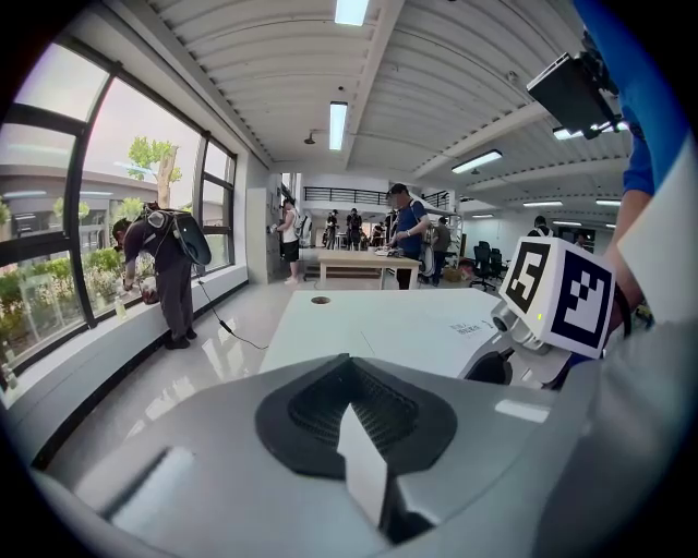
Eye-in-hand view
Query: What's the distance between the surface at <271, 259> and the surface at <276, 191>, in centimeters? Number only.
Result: 253.3
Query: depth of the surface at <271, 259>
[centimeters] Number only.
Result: 323.5
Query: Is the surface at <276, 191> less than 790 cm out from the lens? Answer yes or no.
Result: yes
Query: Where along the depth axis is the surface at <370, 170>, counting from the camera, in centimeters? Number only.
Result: 390.9
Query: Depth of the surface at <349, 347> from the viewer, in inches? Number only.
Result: 10.9
